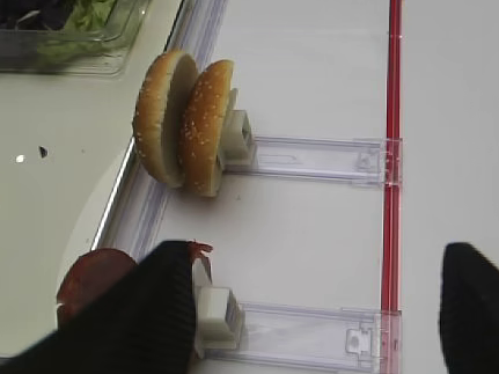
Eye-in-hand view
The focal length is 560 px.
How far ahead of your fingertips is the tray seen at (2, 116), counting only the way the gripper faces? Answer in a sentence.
In the gripper's forward direction, the gap from the tips to the tray seen at (2, 116) measures 32.4 cm.
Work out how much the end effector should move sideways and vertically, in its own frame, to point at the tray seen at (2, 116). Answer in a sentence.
The in-plane displacement from the gripper axis to the tray seen at (2, 116) amounts to 24.6 cm left and 8.3 cm down.
